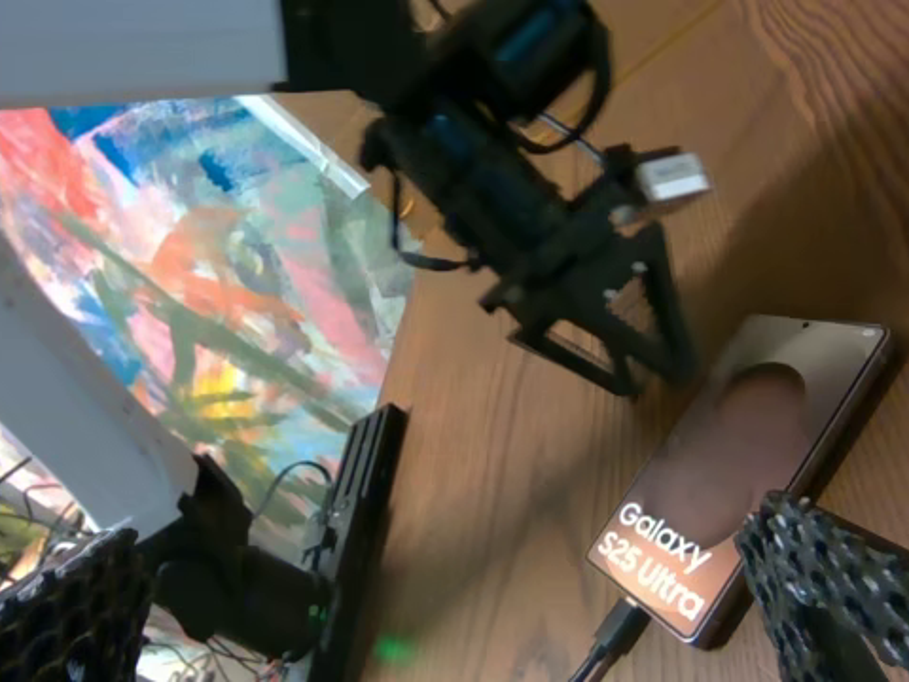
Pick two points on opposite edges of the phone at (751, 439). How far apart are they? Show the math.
Actual size ~ 15.8 cm
Opposite edges: (647, 609), (824, 322)
Size in pixels = sqrt((824 - 647)**2 + (609 - 322)**2) = 337 px
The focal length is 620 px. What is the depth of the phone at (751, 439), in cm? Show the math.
Depth = focal length * actual size / size in pixels = 620 * 15.8 / 337 = 29.1 cm
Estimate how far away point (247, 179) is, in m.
0.897
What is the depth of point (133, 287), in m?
1.106
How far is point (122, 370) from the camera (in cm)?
128.8
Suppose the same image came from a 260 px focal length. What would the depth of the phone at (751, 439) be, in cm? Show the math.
Depth = focal length * actual size / size in pixels = 260 * 15.8 / 337 = 12.2 cm
